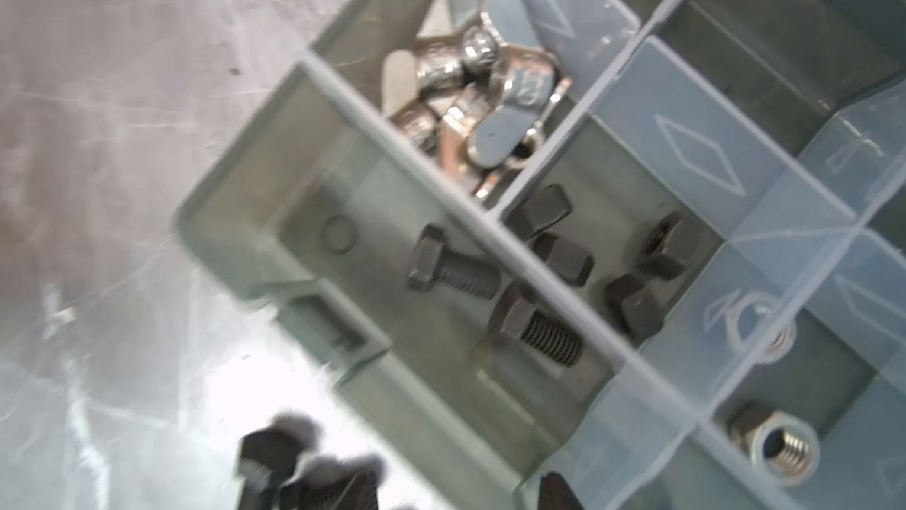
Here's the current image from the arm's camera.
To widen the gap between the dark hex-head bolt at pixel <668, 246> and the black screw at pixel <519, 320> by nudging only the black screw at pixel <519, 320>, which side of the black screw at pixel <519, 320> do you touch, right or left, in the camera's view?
Right
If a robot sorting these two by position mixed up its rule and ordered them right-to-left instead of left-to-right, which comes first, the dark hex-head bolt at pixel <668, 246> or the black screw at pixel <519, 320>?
The dark hex-head bolt
